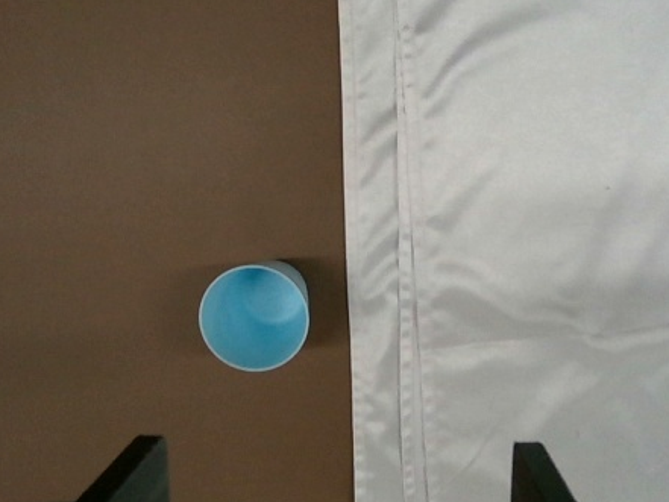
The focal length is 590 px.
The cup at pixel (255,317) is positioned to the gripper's left.
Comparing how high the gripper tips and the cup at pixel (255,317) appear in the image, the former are lower.
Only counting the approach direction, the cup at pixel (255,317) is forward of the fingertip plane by 32.5 cm.
